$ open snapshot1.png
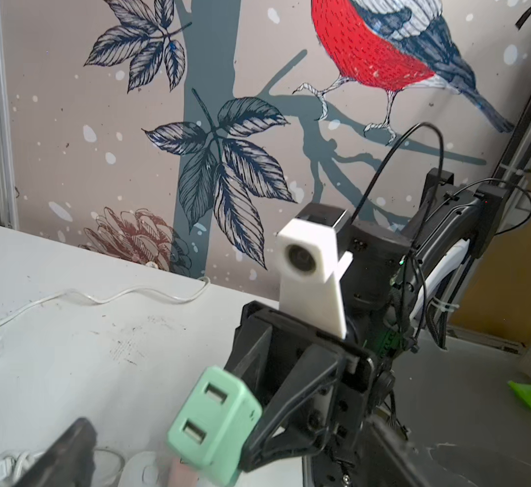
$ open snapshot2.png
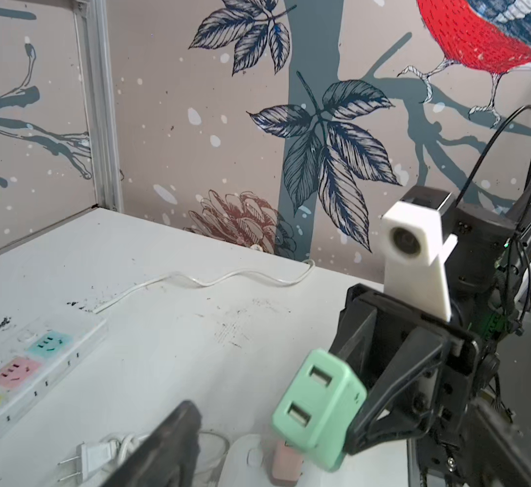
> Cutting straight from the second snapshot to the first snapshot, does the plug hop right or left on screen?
Left.
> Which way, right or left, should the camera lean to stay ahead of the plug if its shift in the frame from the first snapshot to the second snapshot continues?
Right.
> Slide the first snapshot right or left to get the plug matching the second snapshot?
Right.
